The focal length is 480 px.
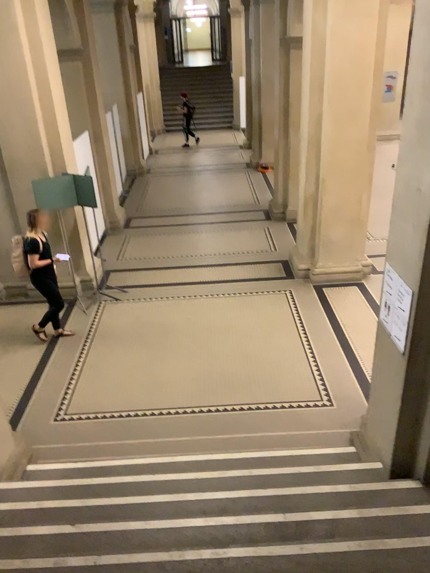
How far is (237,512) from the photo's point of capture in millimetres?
2910

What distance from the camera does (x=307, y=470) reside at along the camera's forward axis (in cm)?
352

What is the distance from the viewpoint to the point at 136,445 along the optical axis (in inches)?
165

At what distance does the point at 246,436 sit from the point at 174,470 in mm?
859

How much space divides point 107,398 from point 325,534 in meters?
2.82

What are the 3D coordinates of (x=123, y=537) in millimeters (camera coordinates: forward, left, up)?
(2719, 518, -1467)

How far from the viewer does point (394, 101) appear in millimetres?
2824

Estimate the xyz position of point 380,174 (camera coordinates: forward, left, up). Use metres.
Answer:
(3.03, -1.06, 0.67)

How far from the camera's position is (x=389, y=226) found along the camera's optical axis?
3.07 meters

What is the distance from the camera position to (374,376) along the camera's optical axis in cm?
336

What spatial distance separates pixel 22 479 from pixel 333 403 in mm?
2810

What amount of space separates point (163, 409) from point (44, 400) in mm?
1251

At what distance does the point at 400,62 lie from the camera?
2725 millimetres

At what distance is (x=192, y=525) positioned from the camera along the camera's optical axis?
2.79m

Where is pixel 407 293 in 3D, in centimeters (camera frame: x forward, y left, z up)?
(294, -120, -8)

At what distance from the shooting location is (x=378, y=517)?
9.22 feet

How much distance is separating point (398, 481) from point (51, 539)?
2.25 metres
